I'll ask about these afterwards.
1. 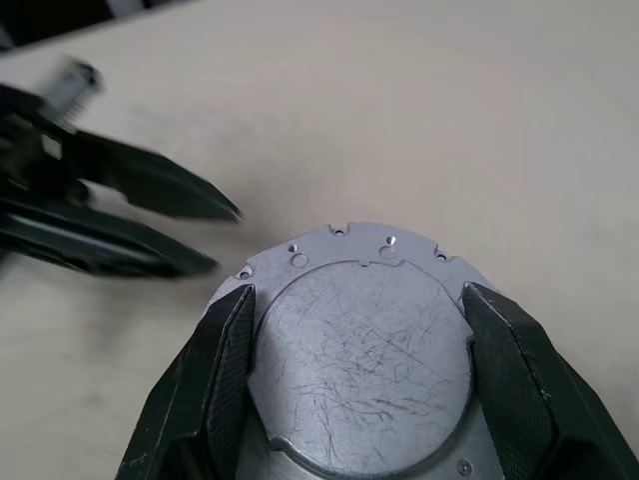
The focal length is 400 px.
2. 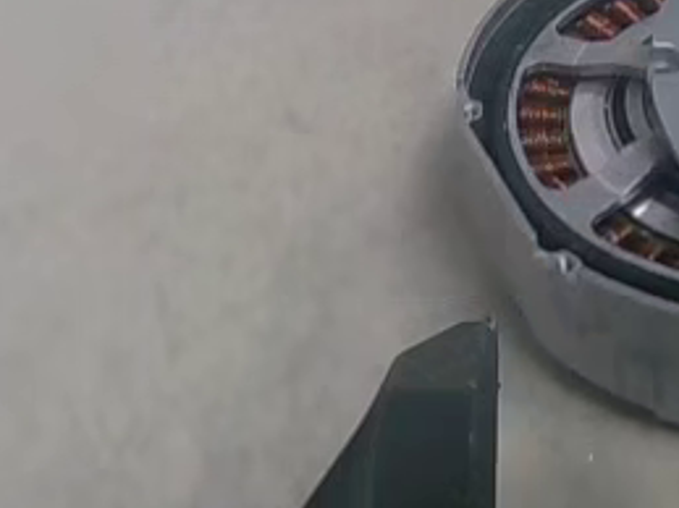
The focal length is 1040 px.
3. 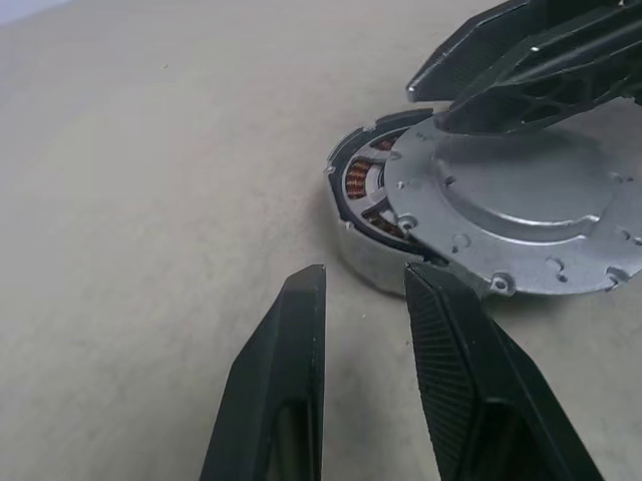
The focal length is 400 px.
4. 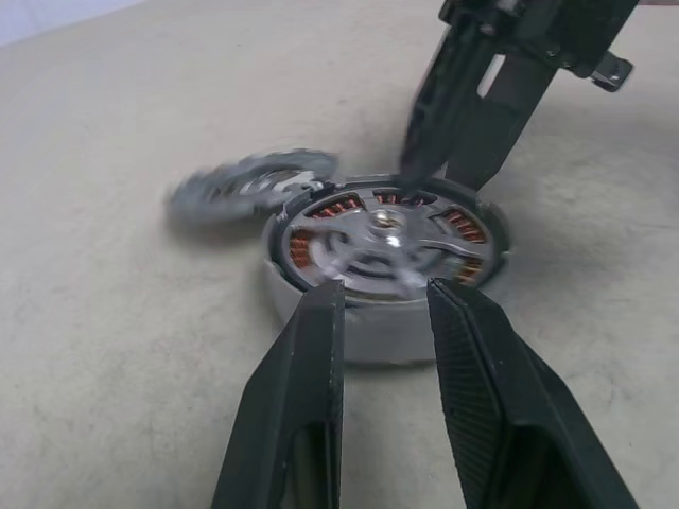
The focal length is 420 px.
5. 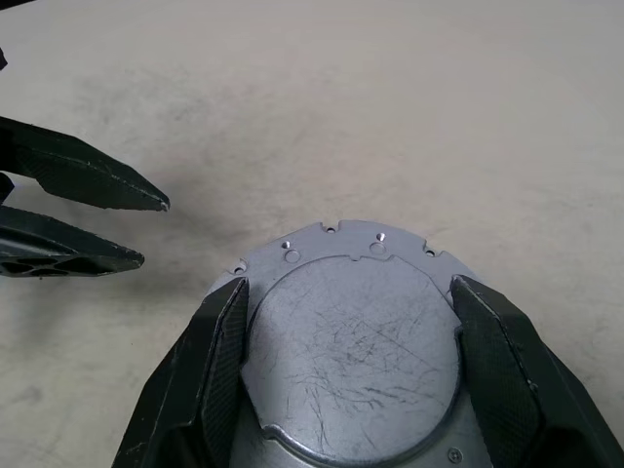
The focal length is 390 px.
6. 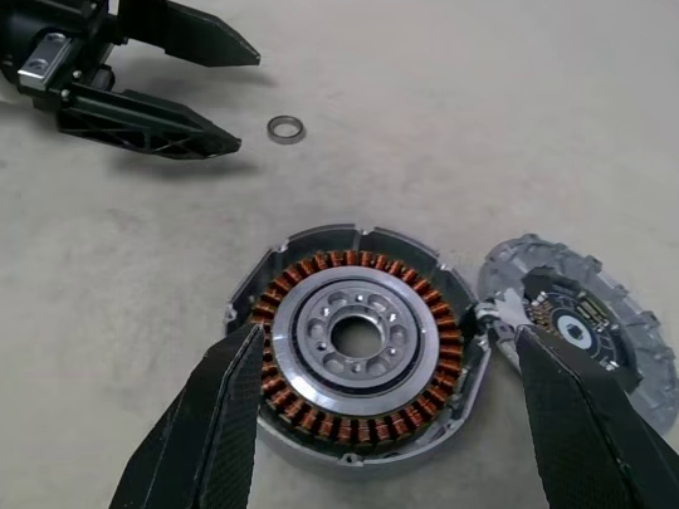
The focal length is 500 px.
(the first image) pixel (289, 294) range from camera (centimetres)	10.4
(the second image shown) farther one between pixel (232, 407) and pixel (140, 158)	pixel (140, 158)
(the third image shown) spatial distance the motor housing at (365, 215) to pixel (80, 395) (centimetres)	11.6
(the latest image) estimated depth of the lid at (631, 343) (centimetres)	17.9
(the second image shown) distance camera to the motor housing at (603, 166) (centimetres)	13.5
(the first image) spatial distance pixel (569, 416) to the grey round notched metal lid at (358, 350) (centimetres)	4.4
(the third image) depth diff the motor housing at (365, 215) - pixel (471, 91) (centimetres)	2.5
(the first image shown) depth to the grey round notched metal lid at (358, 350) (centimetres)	9.4
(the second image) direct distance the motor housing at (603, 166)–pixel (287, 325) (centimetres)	5.3
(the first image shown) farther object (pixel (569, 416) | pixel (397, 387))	pixel (397, 387)
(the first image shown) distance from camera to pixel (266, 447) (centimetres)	8.4
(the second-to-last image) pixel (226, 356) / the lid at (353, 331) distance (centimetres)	3.2
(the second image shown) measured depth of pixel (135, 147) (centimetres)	18.9
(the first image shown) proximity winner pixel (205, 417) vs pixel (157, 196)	pixel (205, 417)
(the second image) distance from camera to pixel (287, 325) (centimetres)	15.7
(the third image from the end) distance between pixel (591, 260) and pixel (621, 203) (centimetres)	4.8
